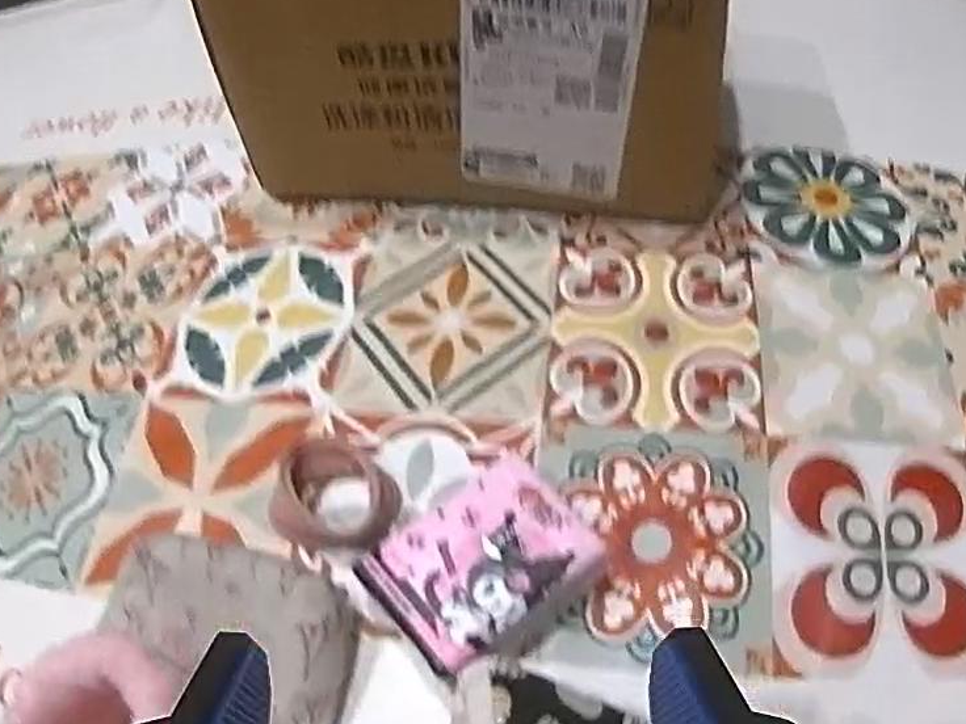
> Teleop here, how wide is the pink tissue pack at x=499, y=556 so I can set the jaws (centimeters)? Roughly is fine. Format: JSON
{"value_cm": 7}
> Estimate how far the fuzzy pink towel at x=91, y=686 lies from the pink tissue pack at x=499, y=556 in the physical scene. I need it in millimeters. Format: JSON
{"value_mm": 136}
